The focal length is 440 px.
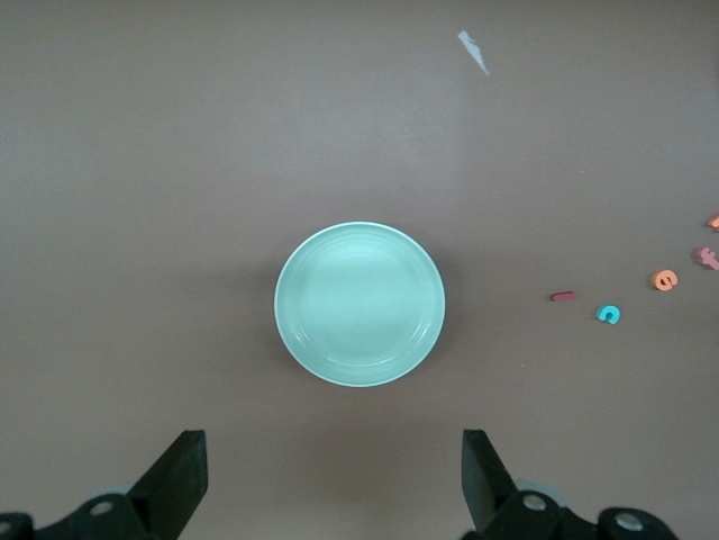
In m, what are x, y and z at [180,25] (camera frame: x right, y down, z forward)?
(-0.198, -0.271, 0.468)

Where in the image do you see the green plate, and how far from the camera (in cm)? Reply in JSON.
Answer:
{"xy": [360, 305], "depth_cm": 52.5}

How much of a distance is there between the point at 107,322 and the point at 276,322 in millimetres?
215

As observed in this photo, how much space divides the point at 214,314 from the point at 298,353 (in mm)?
115

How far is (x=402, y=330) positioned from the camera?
530 mm

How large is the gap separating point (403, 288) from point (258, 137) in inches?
9.48

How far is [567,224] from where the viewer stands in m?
0.52

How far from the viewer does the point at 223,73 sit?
1.569 ft

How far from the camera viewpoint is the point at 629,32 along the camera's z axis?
48.0 centimetres

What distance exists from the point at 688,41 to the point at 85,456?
87.9 cm

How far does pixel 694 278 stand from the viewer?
534 mm

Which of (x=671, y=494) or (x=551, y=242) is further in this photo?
(x=671, y=494)

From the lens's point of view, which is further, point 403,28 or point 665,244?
point 665,244

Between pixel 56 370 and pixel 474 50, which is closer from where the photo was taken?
pixel 474 50

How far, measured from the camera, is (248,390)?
0.55 m

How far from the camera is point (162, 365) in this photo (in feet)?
1.77

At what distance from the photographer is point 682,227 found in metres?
0.52

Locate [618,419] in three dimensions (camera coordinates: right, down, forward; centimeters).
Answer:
(33.6, 18.9, 56.7)
